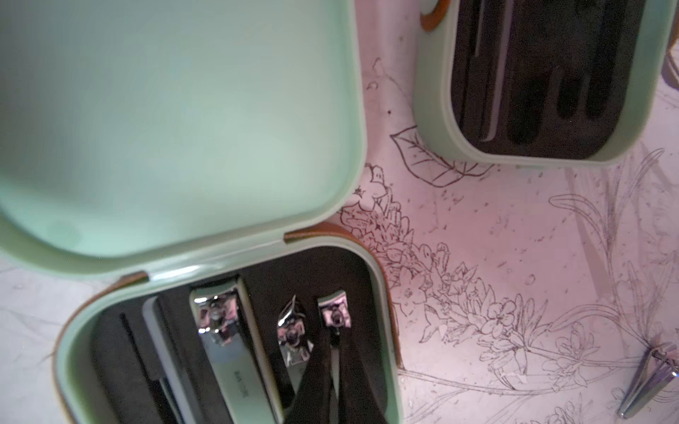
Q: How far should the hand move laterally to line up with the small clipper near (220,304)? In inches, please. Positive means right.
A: -1.6
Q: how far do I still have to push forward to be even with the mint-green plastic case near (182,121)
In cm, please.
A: 2.2
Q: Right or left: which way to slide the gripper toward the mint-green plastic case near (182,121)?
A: left
